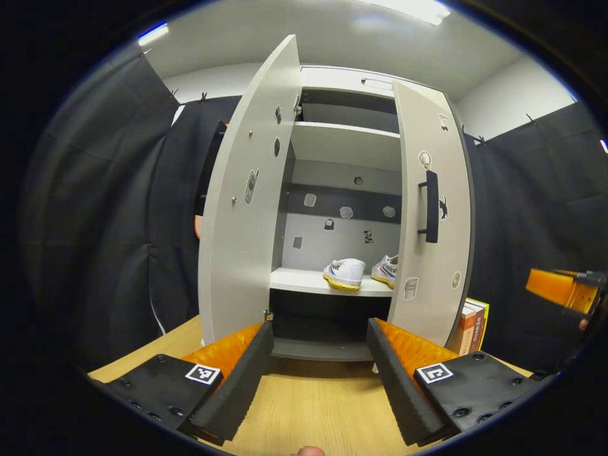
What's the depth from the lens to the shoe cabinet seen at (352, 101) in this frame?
~20.3 inches
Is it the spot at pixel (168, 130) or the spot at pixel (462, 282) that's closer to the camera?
The spot at pixel (462, 282)
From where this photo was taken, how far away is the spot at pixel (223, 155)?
~7.7 inches
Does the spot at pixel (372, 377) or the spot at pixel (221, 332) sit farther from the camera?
The spot at pixel (372, 377)
